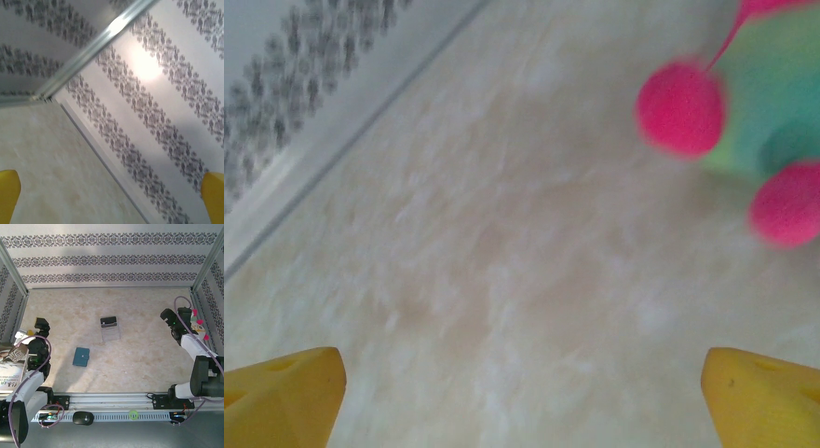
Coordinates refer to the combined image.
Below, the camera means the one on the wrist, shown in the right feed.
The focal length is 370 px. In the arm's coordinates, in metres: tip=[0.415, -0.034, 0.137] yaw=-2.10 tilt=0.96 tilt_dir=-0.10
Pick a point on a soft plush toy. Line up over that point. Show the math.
Soft plush toy: pixel (768, 83)
Spot straight below the gripper: (645, 371)
Offset right in the picture ~ 0.079 m
Offset up in the picture ~ 0.106 m
Picture right, in the arm's axes = (cos(yaw), sin(yaw)) = (cos(-2.10), sin(-2.10)) = (-0.505, -0.863)
Picture up, in the arm's axes = (-sin(yaw), cos(yaw)) = (0.863, -0.505)
Move = offset right * picture right + offset up * picture up = 0.079 * (-0.505, -0.863) + 0.106 * (0.863, -0.505) = (0.052, -0.122) m
Target = tip + move = (0.415, -0.034) + (0.052, -0.122) = (0.467, -0.156) m
Length of the move = sqrt(0.052**2 + (-0.122)**2) = 0.133 m
Lined up to begin with (within 0.02 m)? 0.133 >= 0.02, so no
